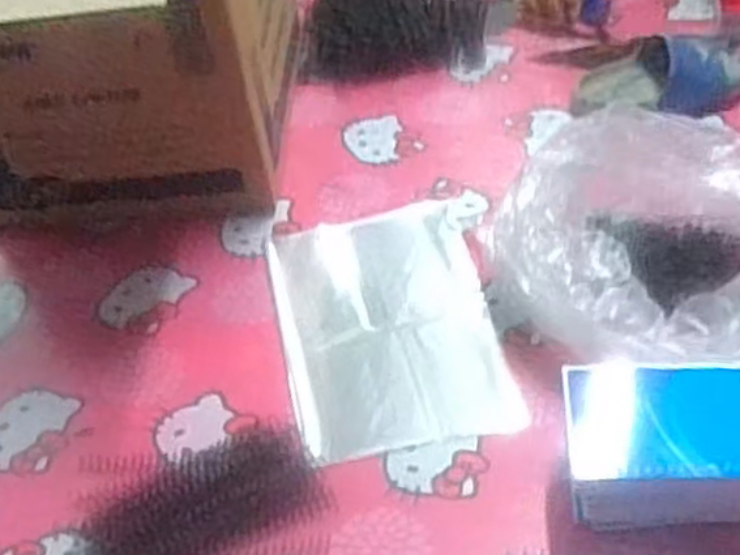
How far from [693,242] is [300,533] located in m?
0.422

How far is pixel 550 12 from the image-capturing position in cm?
111.1

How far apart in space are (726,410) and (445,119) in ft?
1.702

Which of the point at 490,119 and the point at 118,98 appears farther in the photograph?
the point at 490,119

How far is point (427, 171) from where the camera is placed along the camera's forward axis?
95.3cm

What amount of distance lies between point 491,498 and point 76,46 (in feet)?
1.646

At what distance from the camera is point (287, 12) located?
1.035 meters

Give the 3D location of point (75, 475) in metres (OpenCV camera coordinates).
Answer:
(-0.221, 0.150, 0.715)

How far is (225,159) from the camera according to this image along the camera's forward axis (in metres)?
0.891

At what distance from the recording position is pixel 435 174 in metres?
0.950

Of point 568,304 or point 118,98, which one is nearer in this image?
point 568,304

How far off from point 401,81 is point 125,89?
340 mm

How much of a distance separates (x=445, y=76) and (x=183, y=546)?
0.624m

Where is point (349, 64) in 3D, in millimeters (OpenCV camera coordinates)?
(-23, -238, 1098)

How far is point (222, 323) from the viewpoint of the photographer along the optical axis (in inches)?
32.26

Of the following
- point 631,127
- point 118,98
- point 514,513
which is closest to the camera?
point 514,513

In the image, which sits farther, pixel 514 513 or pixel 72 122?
pixel 72 122

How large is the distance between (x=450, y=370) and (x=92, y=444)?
11.25 inches

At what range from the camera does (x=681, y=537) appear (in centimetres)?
62.4

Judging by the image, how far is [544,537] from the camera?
63.1cm

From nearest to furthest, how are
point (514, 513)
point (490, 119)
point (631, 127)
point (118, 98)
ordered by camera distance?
point (514, 513) → point (631, 127) → point (118, 98) → point (490, 119)

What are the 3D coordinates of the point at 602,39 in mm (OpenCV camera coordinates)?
(266, -269, 1103)

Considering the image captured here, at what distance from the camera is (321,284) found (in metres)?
0.837
